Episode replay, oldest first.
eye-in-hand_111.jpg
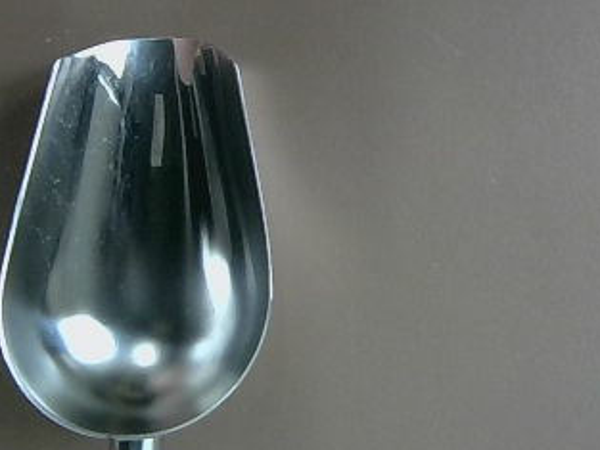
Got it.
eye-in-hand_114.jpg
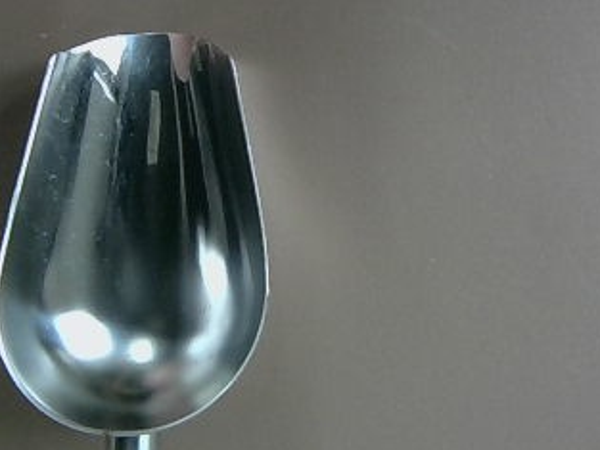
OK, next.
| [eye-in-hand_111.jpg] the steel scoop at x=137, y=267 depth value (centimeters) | 33.4 |
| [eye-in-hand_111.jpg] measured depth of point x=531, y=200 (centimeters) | 34.2 |
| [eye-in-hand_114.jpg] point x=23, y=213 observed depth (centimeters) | 33.4 |
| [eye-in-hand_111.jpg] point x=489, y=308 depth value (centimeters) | 34.7 |
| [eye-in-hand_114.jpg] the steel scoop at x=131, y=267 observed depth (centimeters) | 33.4 |
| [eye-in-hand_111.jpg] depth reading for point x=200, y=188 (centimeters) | 33.5 |
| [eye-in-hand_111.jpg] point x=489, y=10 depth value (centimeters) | 33.7 |
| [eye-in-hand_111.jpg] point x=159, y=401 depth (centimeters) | 33.1 |
